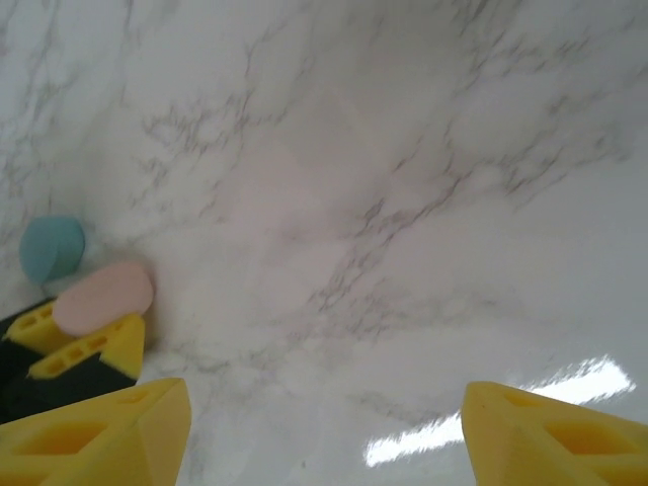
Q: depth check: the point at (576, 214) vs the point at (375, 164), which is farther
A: point at (375, 164)
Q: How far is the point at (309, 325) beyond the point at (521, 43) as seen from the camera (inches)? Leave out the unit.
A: 2.6
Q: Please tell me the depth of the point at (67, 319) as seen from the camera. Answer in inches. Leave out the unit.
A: 9.7
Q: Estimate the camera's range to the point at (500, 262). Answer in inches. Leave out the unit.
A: 7.0
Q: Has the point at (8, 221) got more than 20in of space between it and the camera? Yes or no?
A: no
